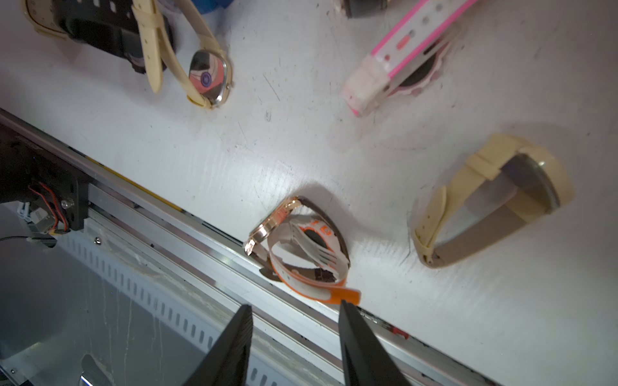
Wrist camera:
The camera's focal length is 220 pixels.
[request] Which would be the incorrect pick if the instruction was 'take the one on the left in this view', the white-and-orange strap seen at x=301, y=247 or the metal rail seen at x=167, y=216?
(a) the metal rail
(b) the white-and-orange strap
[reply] (b)
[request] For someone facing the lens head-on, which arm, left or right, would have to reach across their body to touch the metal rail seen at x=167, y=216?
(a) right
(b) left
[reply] (b)
